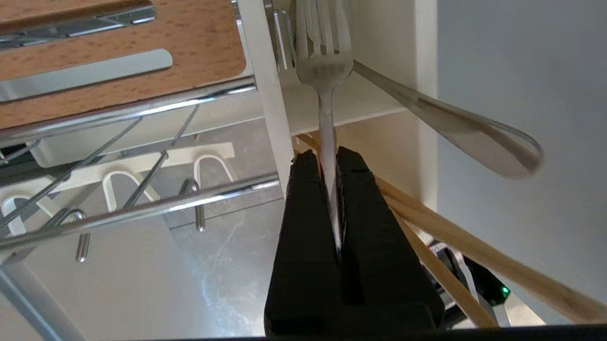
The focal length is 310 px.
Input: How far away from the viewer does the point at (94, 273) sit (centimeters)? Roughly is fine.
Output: 42 centimeters.
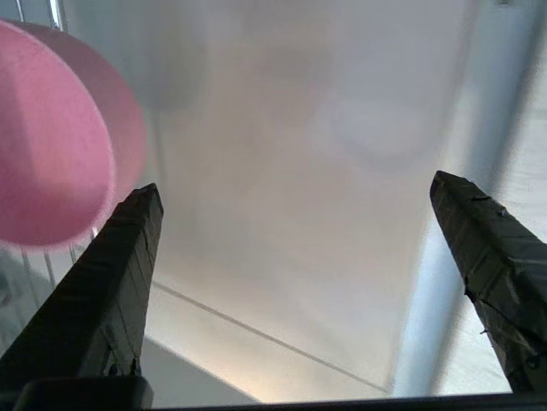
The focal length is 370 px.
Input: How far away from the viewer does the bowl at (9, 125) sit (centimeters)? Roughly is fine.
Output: 21 centimeters.
